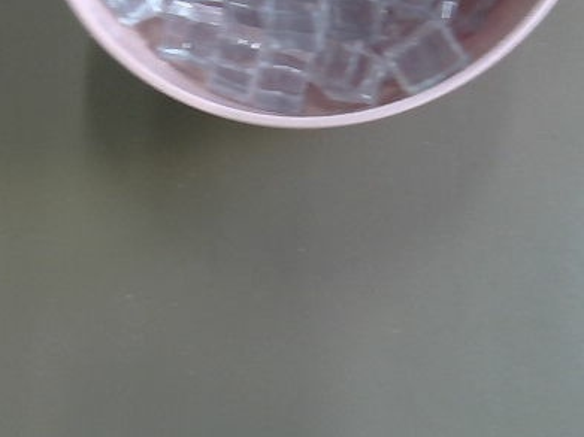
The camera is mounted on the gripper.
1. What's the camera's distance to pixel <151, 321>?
Approx. 0.33 m
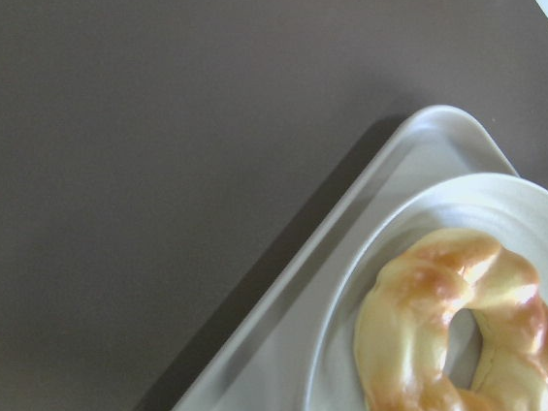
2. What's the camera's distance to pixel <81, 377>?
Approx. 0.15 m
